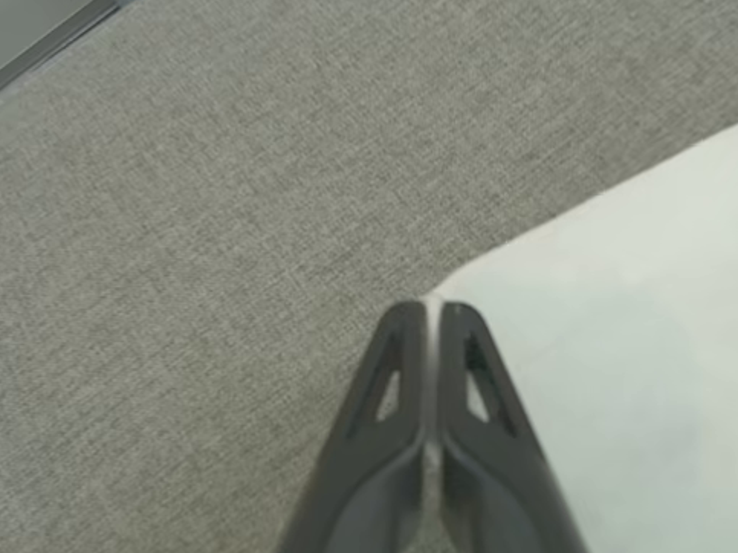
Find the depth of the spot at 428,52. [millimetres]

192 millimetres

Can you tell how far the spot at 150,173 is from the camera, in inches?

7.6 inches

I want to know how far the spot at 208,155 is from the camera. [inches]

7.6 inches

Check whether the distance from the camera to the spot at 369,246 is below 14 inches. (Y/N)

Y

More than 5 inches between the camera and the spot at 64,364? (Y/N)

Y

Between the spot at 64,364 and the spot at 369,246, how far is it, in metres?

0.077 metres

